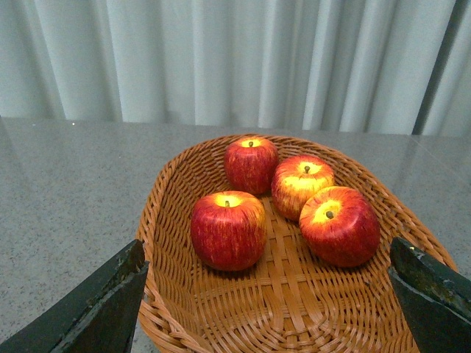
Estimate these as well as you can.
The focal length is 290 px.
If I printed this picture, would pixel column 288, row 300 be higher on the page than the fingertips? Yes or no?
no
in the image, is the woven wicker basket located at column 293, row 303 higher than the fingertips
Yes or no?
no
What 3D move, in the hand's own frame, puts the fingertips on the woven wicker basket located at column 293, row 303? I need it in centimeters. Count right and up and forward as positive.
4.0, -14.2, 8.3
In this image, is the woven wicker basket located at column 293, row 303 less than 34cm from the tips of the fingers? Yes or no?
yes
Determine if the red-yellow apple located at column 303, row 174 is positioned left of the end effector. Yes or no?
no
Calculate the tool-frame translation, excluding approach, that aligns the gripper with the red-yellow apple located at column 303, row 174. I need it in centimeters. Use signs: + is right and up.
6.4, -8.1
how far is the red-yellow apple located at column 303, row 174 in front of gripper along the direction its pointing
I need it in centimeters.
19.6
